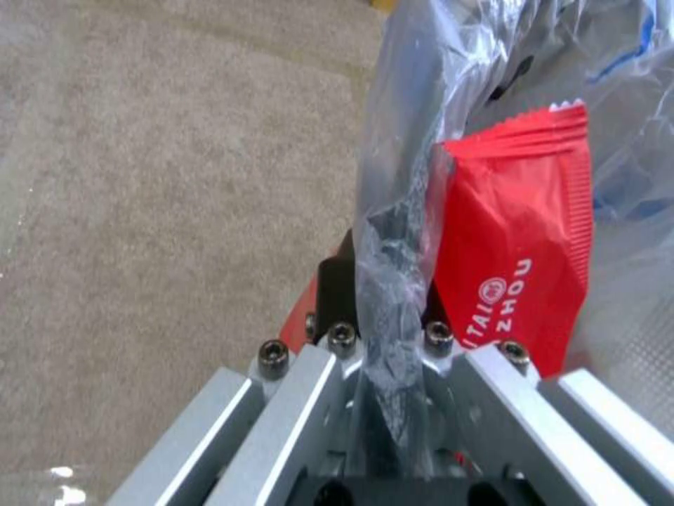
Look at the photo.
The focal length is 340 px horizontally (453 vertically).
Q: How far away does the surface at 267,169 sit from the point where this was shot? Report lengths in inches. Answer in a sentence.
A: I'd estimate 23.6 inches.
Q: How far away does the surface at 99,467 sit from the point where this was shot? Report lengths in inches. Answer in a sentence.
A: I'd estimate 14.0 inches.
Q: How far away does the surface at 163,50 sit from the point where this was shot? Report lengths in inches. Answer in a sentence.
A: I'd estimate 25.2 inches.
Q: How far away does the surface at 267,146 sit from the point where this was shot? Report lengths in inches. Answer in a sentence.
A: I'd estimate 24.5 inches.
